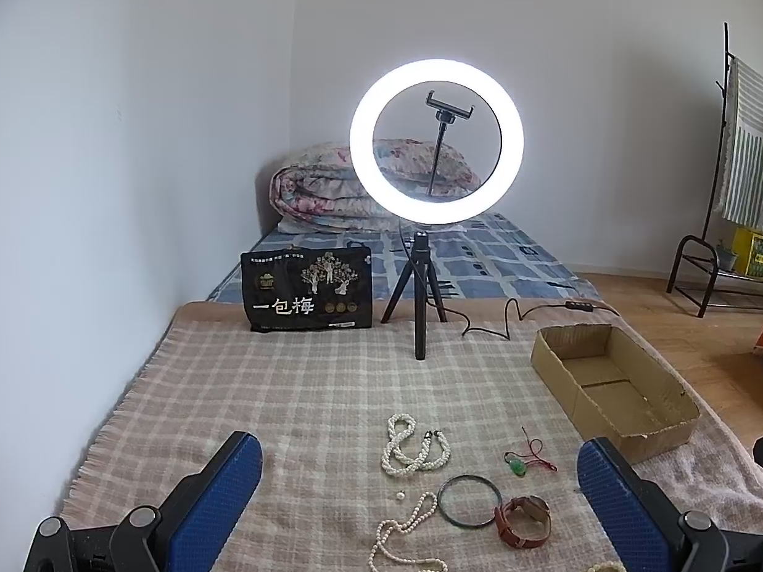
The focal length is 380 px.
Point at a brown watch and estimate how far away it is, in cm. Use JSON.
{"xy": [533, 506], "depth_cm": 35.7}
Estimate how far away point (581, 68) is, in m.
1.457
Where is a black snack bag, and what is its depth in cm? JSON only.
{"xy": [293, 289], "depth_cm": 64.5}
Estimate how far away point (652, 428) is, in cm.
46.0
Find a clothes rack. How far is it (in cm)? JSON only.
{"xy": [728, 275], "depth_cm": 158.9}
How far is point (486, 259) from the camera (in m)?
1.136
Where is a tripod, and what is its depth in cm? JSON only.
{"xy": [420, 264], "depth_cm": 62.2}
